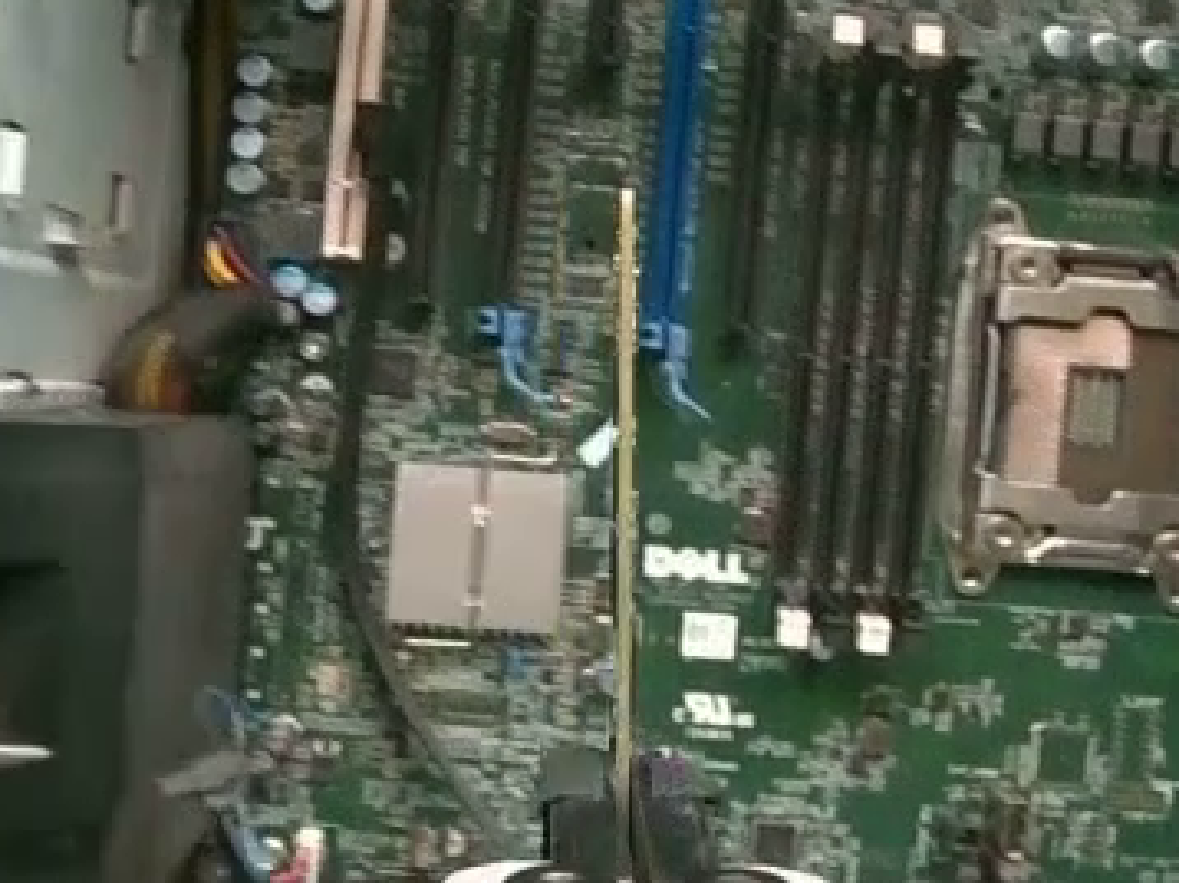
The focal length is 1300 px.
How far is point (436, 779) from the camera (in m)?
0.34
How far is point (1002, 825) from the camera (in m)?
0.33
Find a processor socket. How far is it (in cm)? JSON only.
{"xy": [1095, 406], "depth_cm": 33.7}
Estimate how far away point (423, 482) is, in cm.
32.8
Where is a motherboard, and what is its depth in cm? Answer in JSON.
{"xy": [1012, 469], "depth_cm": 33.6}
